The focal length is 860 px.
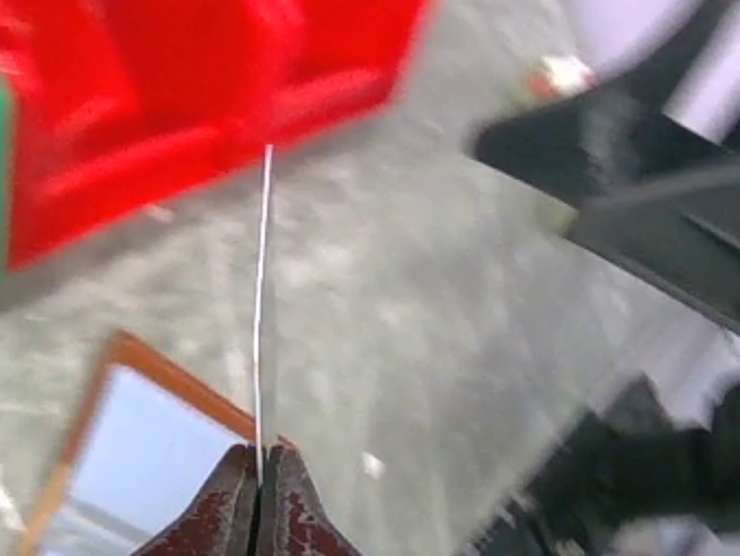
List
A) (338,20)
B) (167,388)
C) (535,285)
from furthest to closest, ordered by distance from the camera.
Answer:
(535,285) → (338,20) → (167,388)

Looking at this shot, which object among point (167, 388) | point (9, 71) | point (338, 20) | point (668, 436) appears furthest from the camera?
point (668, 436)

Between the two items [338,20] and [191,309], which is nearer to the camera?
[191,309]

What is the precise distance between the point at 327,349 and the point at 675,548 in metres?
0.37

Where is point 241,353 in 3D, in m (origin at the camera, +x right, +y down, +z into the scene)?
(-0.056, 0.033, 0.373)

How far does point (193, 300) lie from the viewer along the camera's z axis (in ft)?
1.18

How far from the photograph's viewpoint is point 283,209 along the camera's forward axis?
1.359 ft

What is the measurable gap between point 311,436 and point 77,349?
12.3 cm

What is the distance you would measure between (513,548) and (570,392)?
129 mm

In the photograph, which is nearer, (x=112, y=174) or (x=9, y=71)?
(x=9, y=71)

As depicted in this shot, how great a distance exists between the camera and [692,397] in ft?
2.39

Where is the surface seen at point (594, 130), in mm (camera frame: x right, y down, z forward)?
(87, -57, 350)

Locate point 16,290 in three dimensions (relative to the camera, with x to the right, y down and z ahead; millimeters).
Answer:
(-127, 4, 301)

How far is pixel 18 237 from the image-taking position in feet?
0.86

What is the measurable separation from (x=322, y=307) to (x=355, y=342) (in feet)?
0.09

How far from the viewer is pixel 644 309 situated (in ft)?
2.28

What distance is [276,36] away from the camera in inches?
12.53

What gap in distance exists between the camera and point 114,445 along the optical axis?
306mm

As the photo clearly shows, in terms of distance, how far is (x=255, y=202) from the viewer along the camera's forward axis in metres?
0.40

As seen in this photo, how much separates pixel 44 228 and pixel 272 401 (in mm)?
141

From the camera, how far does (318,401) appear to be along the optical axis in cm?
40.1

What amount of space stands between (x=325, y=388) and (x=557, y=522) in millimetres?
197

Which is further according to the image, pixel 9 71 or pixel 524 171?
pixel 524 171
